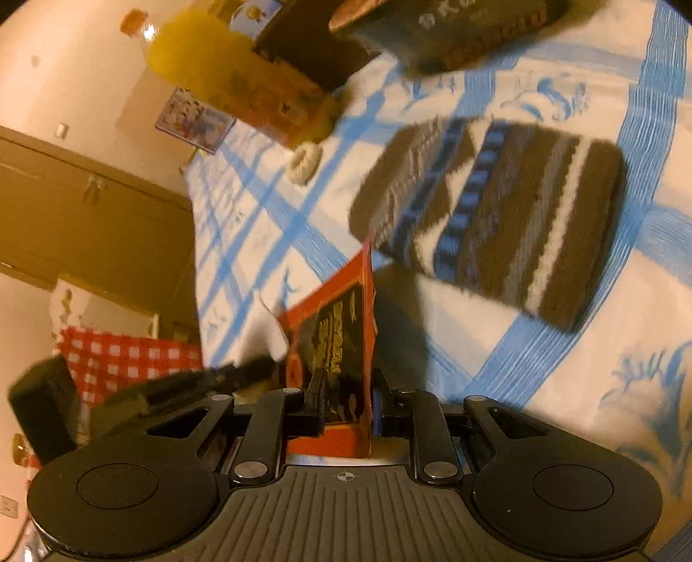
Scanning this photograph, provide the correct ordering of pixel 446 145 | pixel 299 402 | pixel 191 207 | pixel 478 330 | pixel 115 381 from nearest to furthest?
pixel 299 402 → pixel 478 330 → pixel 446 145 → pixel 115 381 → pixel 191 207

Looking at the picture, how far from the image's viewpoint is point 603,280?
0.322ft

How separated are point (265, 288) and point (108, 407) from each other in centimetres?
18.2

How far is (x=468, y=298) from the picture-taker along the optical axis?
146mm

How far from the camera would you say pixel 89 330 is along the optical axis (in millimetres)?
654

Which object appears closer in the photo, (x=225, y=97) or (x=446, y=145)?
(x=446, y=145)

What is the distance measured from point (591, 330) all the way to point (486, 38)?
211 millimetres

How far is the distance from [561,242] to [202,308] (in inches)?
17.56

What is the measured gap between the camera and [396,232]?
0.541ft

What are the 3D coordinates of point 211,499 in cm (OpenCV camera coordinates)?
(-2.4, 3.6, 4.6)

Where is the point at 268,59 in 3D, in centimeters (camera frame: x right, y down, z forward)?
(-7.9, -24.7, 26.0)

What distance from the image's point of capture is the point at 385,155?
7.61 inches

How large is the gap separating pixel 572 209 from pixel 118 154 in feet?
6.520

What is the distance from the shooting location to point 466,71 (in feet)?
0.603

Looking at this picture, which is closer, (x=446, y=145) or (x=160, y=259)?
(x=446, y=145)

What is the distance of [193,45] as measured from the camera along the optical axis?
0.215 meters

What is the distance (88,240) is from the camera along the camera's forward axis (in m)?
1.474
